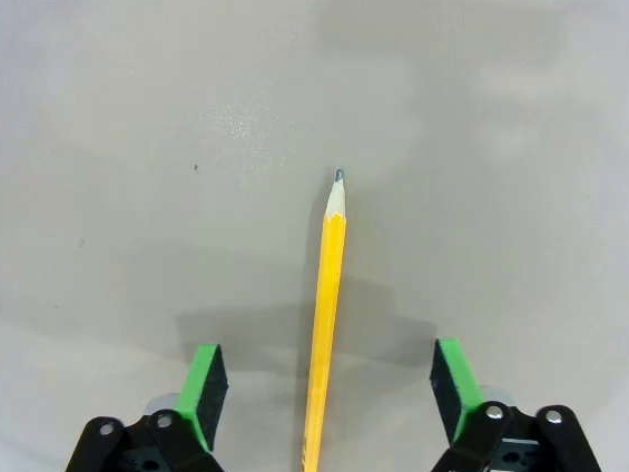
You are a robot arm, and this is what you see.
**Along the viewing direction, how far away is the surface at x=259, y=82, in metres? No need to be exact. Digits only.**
0.12

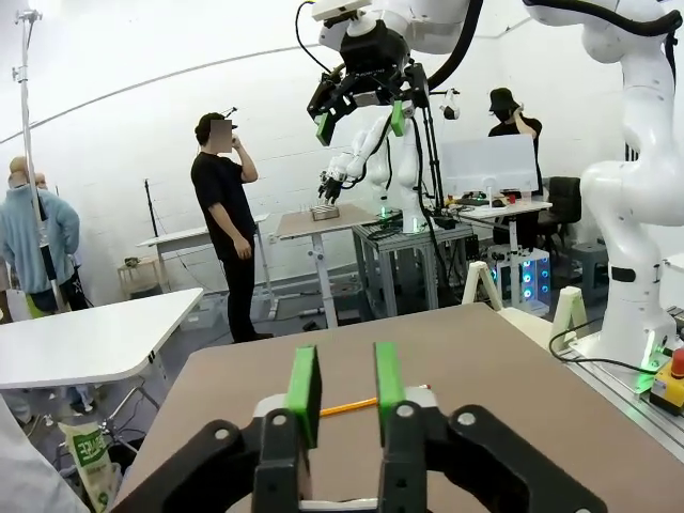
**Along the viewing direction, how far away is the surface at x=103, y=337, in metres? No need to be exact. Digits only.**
0.87

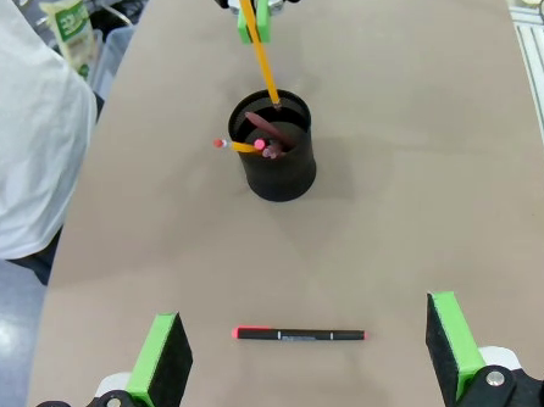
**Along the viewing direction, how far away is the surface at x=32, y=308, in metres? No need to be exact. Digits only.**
1.50

